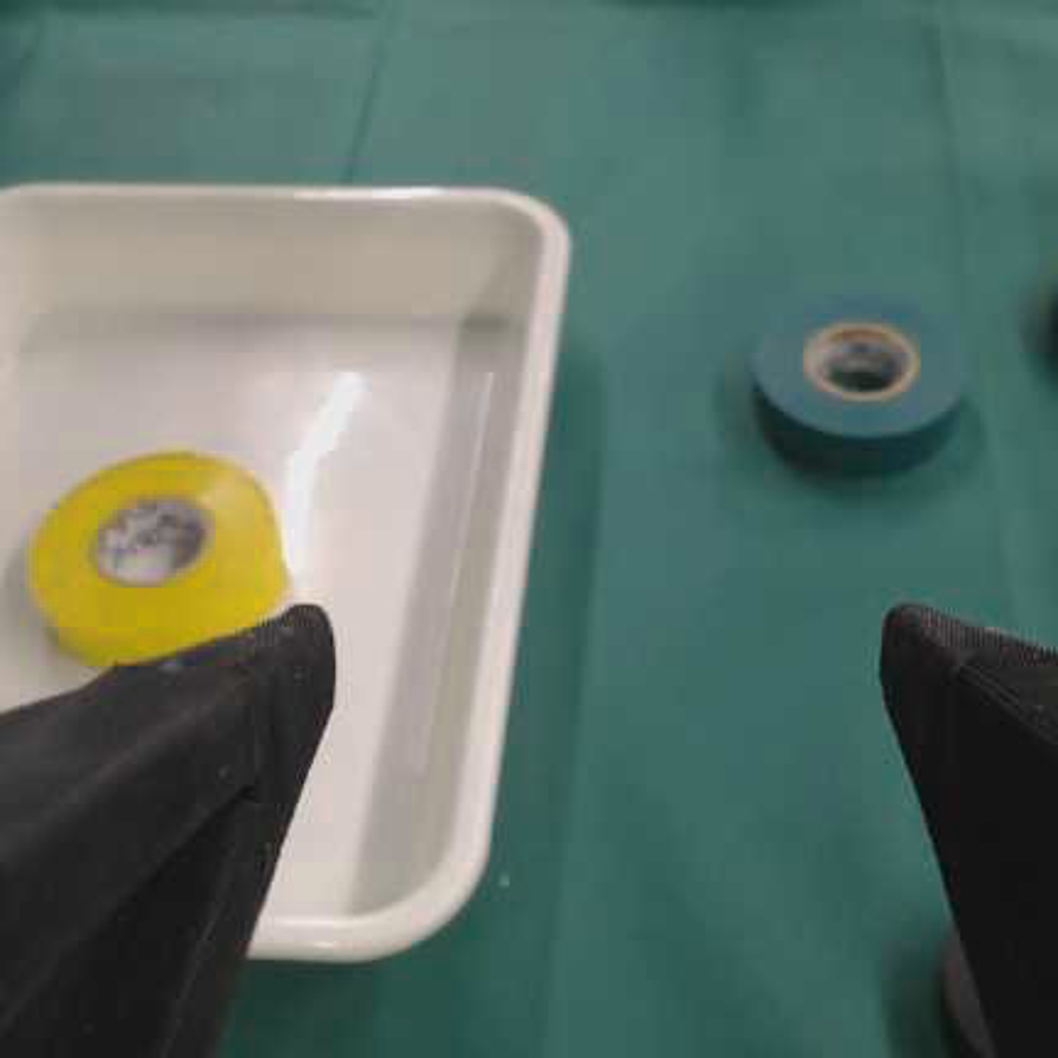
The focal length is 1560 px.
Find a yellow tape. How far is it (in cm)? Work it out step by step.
Location: (157, 557)
Opposite edges: (35, 594), (272, 515)
Apparent span = √((272 − 35)² + (594 − 515)²) = 250 px
True span ≈ 7.5 cm
Depth = focal length × true span / apparent span = 1560 × 7.5 / 250 = 46.8 cm
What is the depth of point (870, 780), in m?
0.442
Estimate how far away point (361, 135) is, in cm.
65.3
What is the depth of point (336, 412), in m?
0.547
